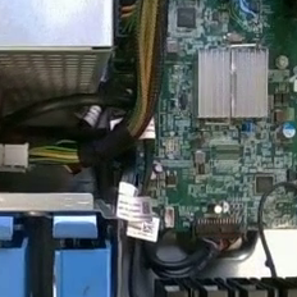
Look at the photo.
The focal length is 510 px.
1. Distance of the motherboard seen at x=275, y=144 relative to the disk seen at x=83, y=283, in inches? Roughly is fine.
About 8in
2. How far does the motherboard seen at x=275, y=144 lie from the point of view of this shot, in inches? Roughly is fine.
About 14in
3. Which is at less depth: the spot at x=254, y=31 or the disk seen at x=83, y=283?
The disk seen at x=83, y=283
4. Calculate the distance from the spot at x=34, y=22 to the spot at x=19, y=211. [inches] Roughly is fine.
About 3in
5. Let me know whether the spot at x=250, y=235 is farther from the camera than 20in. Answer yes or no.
No
